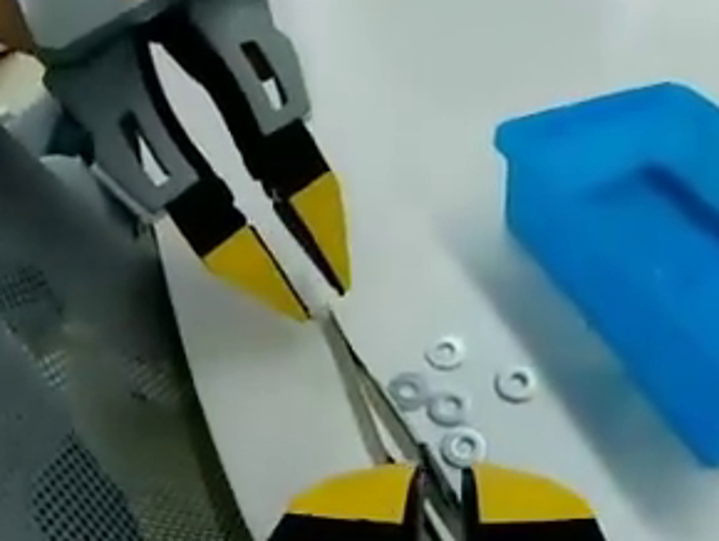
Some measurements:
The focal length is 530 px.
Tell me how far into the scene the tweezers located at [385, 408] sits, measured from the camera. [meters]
It's 0.192 m away.
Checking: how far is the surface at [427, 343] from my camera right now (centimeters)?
Looks like 20.9 cm.
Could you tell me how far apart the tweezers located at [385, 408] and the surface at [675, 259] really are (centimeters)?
My estimate is 14.9 cm.
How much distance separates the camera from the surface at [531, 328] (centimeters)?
It's about 20.5 cm away.
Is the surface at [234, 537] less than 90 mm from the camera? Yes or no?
no
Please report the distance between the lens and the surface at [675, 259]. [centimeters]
I'd estimate 21.2 cm.
